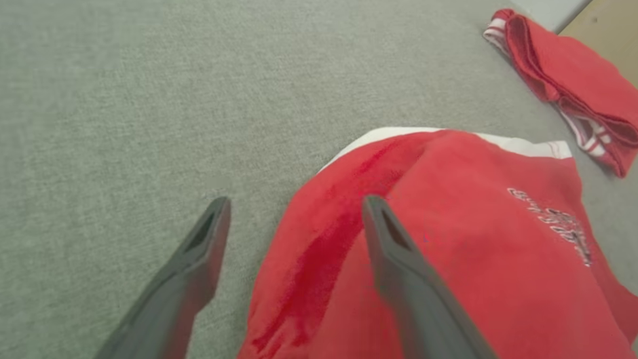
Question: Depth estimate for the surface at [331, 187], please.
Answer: Approximately 15.6 cm

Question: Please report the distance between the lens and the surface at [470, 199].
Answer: Approximately 15.6 cm

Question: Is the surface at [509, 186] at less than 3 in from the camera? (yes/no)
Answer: No

